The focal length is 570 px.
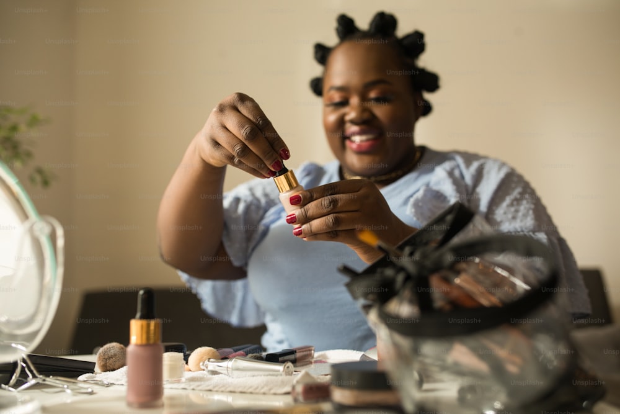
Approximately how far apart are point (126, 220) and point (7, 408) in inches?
63.0

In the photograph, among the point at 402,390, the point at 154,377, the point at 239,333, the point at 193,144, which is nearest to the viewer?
the point at 402,390

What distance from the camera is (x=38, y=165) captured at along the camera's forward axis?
1.87m

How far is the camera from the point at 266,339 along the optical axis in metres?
1.00

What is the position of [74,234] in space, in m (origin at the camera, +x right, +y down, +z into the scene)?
(-0.82, 0.10, 1.99)

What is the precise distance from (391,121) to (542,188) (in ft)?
3.51

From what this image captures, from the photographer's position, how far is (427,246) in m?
0.40

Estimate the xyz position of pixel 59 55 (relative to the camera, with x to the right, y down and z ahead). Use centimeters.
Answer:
(-87, -52, 197)

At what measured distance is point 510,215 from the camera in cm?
84

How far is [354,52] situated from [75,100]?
1.39 meters

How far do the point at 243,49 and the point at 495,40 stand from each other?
823mm

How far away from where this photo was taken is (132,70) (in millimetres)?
1986

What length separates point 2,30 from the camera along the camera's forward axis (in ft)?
5.81

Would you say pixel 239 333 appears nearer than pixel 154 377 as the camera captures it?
No

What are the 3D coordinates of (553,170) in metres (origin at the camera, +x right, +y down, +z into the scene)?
(0.77, -0.12, 1.81)

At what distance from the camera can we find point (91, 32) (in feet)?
6.62

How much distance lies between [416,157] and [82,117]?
1435 mm

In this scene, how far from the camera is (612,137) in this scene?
180 centimetres

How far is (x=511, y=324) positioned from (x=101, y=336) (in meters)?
1.62

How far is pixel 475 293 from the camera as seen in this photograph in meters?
0.33

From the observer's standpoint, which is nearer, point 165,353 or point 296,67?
point 165,353

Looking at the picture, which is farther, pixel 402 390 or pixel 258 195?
pixel 258 195

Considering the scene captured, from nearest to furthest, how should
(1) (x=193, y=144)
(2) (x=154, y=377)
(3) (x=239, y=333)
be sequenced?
1. (2) (x=154, y=377)
2. (1) (x=193, y=144)
3. (3) (x=239, y=333)
